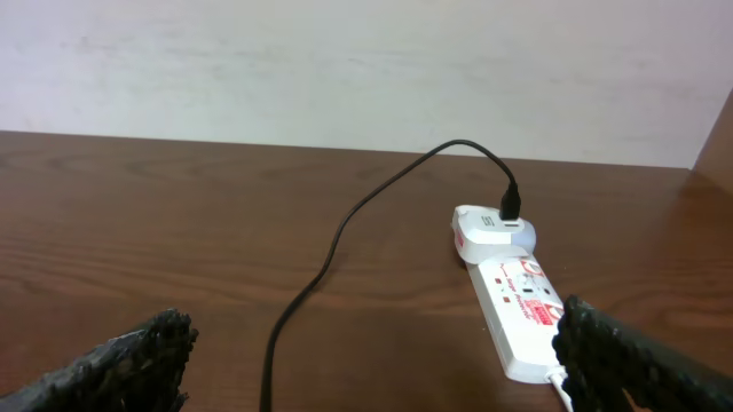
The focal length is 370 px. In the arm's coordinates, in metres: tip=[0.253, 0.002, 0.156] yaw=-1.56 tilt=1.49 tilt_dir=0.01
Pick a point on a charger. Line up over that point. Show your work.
Charger: at (510, 204)
Where the gripper would land: below the image
Offset right in the image ≈ 0.139 m
Offset up in the image ≈ 0.239 m
Image right, in the arm's axes = (cos(yaw), sin(yaw)) = (cos(-1.56), sin(-1.56)) = (0.011, -1.000)
Image up, in the arm's axes = (-sin(yaw), cos(yaw)) = (1.000, 0.011)
Move = offset right × image right + offset up × image up = 0.139 × (0.011, -1.000) + 0.239 × (1.000, 0.011) = (0.241, -0.136) m
Goal = tip + move = (0.253, 0.002) + (0.241, -0.136) = (0.494, -0.134) m
Length of the move = √(0.241² + (-0.136)²) = 0.277 m
Lined up before moving (within 0.02 m)? 0.277 ≥ 0.02, so no
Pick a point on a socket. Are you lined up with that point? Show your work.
Socket: at (515, 304)
Where the gripper would land: below the image
Offset right in the image ≈ 0.126 m
Offset up in the image ≈ 0.154 m
Image right, in the arm's axes = (cos(yaw), sin(yaw)) = (cos(-1.56), sin(-1.56)) = (0.011, -1.000)
Image up, in the arm's axes = (-sin(yaw), cos(yaw)) = (1.000, 0.011)
Move = offset right × image right + offset up × image up = 0.126 × (0.011, -1.000) + 0.154 × (1.000, 0.011) = (0.155, -0.124) m
Goal = tip + move = (0.253, 0.002) + (0.155, -0.124) = (0.408, -0.122) m
Length of the move = √(0.155² + (-0.124)²) = 0.198 m
Lined up (within 0.02 m)? 0.198 ≥ 0.02, so no
